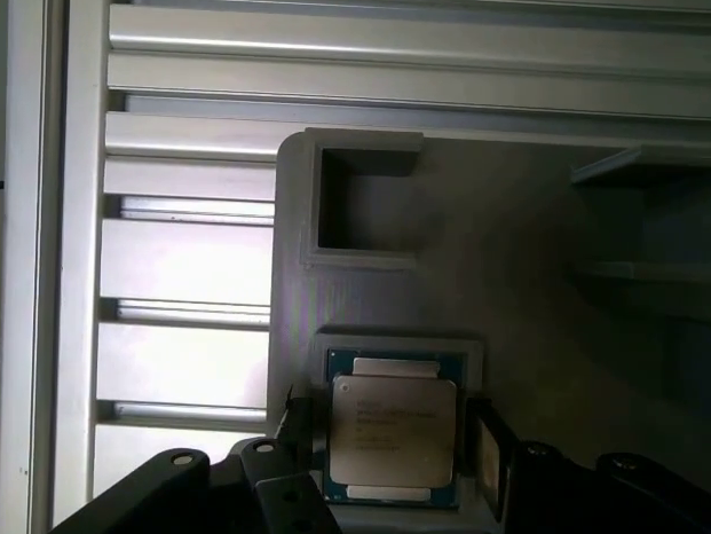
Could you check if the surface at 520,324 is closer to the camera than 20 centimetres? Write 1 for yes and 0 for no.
1
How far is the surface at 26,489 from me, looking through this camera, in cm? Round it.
Looks like 17 centimetres.
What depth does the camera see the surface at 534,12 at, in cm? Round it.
Roughly 17 centimetres.
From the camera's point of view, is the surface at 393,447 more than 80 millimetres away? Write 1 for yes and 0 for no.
1
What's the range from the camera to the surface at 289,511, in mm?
I'd estimate 79 millimetres.
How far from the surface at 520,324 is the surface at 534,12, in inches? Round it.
5 inches
